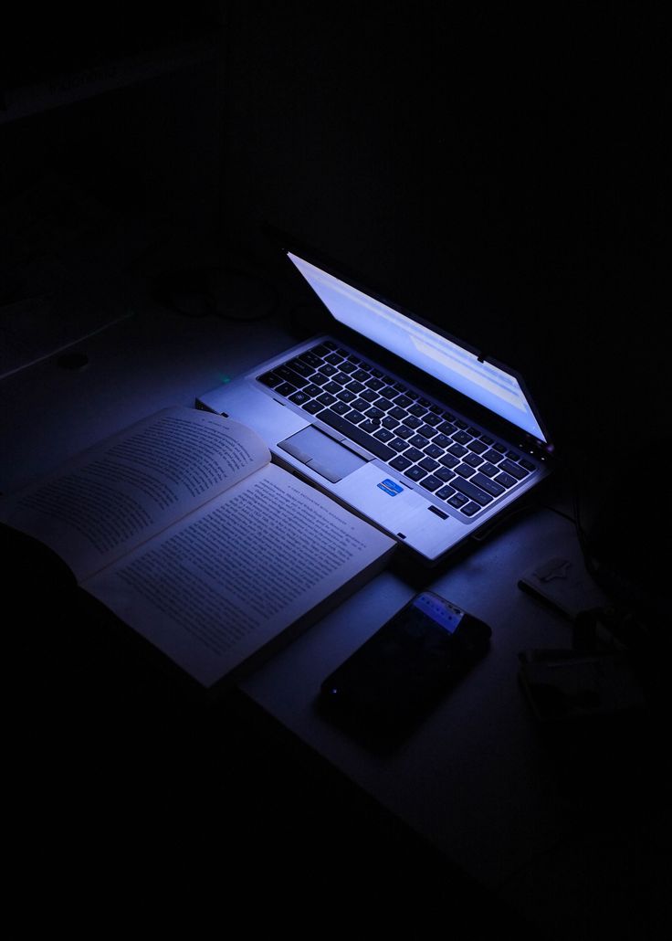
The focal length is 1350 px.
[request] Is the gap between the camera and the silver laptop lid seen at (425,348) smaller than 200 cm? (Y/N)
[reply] Y.
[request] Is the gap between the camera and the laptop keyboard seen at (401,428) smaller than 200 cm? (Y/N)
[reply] Y.
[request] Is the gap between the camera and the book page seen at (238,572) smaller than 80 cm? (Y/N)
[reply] N.
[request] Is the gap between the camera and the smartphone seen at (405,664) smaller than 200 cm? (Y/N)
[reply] Y.
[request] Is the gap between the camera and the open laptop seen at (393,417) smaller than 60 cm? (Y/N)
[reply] N.
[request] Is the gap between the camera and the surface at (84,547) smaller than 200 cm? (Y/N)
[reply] Y.
